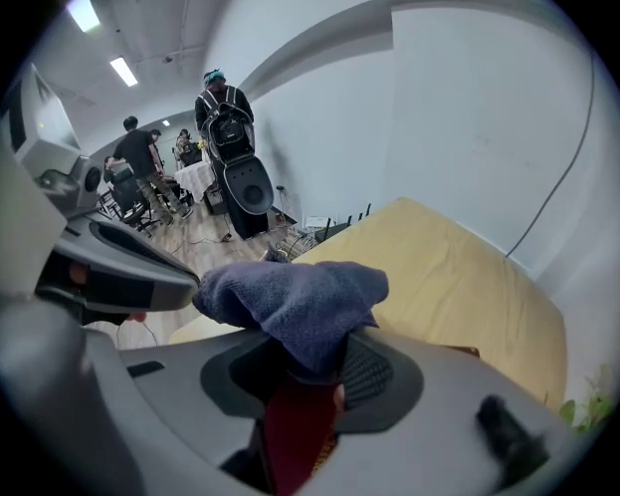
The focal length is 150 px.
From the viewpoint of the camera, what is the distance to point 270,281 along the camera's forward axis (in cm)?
8.6

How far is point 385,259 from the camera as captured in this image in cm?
22.6

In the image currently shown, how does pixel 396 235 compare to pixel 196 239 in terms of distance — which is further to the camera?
pixel 196 239

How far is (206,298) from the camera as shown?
0.304 ft

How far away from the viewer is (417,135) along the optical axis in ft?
1.201

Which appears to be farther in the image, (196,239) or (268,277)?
(196,239)

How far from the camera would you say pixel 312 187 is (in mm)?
1066

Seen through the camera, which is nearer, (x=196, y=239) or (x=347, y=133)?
(x=347, y=133)

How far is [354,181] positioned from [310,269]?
79.4 cm

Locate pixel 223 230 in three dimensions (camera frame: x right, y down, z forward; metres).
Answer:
(-1.058, -0.214, 1.688)

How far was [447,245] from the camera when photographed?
240 mm

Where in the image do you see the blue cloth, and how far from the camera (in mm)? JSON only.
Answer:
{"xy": [290, 298], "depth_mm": 79}

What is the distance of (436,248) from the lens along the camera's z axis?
0.237 meters

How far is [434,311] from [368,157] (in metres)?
0.701

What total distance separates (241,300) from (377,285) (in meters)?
0.089

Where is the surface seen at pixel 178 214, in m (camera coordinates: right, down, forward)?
(-2.374, -0.606, 2.188)

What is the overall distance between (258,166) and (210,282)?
1.357m

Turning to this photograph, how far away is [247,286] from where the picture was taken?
0.084 m
